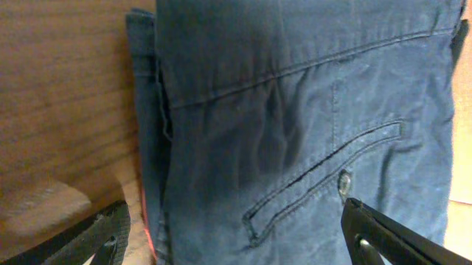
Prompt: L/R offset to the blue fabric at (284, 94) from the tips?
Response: For the blue fabric at (284, 94): 1.0 inches right.

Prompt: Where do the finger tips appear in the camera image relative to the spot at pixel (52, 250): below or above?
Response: The finger tips appear above the spot at pixel (52, 250) in the camera image.

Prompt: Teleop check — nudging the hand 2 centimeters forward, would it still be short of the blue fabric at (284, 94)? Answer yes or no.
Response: yes

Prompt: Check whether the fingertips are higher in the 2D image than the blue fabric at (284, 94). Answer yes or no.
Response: No.

